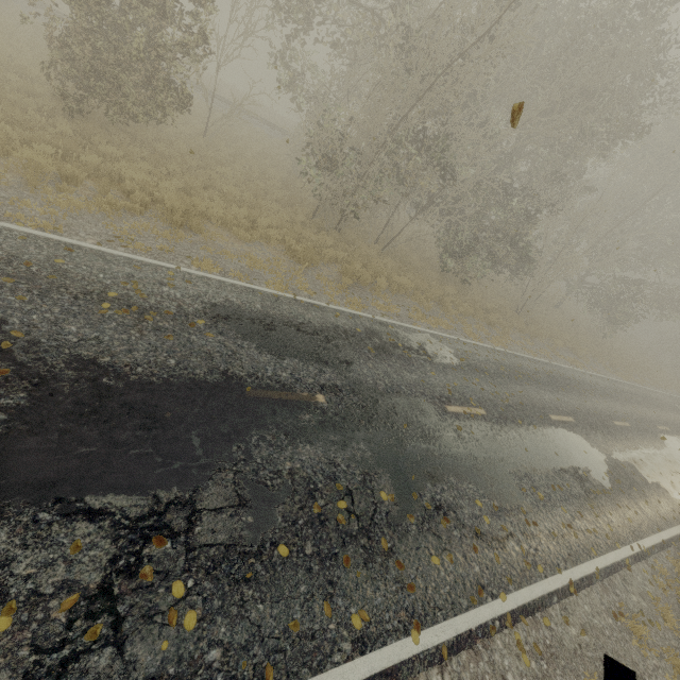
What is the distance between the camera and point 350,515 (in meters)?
4.85

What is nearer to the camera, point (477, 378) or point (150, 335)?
point (150, 335)

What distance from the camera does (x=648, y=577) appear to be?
24.4ft

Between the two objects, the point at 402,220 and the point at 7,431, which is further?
the point at 402,220

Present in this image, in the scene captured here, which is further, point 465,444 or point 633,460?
point 633,460

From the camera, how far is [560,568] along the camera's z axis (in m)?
6.12

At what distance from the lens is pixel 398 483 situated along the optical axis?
5723 mm

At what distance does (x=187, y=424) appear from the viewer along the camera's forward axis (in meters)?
4.67

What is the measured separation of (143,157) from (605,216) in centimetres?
2503

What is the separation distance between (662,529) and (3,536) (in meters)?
13.5

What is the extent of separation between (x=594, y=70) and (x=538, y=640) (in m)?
18.1

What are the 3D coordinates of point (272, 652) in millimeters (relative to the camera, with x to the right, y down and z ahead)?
(-668, 3097, 3365)

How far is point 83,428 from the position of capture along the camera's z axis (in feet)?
13.1

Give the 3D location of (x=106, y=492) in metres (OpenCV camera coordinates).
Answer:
(-2.50, 1.63, 3.64)

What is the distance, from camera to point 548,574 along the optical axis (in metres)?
5.93

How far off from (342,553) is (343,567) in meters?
0.17

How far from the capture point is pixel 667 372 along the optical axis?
3341 cm

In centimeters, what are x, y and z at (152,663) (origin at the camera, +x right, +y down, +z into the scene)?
(-161, 278, 293)

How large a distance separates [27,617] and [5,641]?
0.16m

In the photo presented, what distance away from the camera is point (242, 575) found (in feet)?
12.1

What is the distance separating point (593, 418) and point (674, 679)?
8527mm

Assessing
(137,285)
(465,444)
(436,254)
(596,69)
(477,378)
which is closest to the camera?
(137,285)

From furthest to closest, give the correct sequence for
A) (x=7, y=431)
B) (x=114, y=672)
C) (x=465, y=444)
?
(x=465, y=444), (x=7, y=431), (x=114, y=672)
